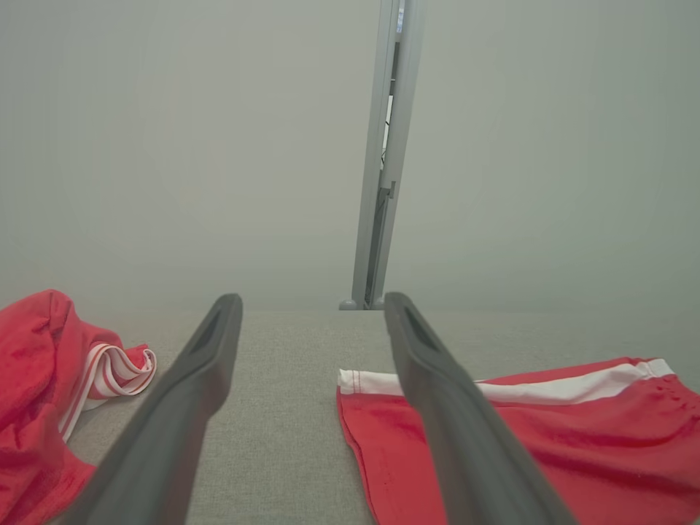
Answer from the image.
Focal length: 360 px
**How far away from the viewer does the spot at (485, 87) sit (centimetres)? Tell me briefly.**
Estimated at 68.6 cm.

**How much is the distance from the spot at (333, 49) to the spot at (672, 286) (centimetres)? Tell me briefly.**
Looks like 95.4 cm.

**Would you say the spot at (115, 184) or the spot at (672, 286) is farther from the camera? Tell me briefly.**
The spot at (672, 286) is the farther one.

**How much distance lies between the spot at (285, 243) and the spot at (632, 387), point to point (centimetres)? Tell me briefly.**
~58.0 cm

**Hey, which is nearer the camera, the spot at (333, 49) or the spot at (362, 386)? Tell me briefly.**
The spot at (362, 386) is closer.

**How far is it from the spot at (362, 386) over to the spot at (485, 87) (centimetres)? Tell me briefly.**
They're about 61.9 cm apart.

